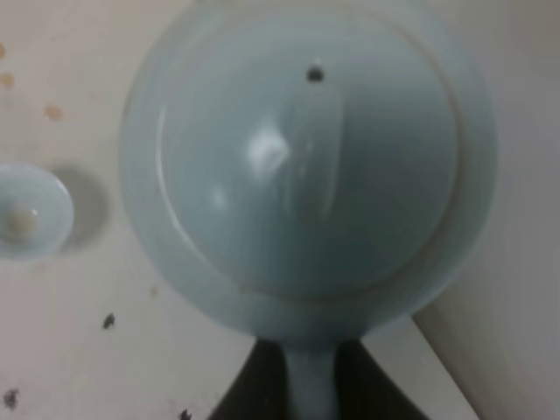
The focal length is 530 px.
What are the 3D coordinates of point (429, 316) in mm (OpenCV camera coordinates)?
(125, 89, 455)

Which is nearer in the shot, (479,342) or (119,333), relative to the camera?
(119,333)

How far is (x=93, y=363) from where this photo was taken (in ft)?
1.165

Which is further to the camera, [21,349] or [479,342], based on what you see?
[479,342]

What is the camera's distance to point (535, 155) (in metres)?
0.390

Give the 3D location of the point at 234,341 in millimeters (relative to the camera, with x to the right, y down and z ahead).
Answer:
(-35, 97, 398)

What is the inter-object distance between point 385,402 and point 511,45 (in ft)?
1.207

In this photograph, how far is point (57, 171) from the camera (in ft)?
1.175

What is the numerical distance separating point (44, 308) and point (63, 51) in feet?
0.571

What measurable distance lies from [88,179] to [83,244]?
44 mm

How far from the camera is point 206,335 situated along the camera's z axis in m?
0.389

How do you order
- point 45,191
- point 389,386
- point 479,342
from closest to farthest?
point 389,386
point 45,191
point 479,342

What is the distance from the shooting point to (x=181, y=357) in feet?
1.245

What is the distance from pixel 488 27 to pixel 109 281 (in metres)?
0.321

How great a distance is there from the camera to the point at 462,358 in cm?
46.0

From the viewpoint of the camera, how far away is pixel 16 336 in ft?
1.109

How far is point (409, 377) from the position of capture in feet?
1.474

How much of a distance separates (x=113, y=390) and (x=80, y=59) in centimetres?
22.7

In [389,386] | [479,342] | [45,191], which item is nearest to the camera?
[389,386]

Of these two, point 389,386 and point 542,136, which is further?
point 542,136

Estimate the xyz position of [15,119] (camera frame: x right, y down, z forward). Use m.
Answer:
(-0.174, -0.060, 0.351)

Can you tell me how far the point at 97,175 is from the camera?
1.214 feet

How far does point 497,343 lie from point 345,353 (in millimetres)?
388
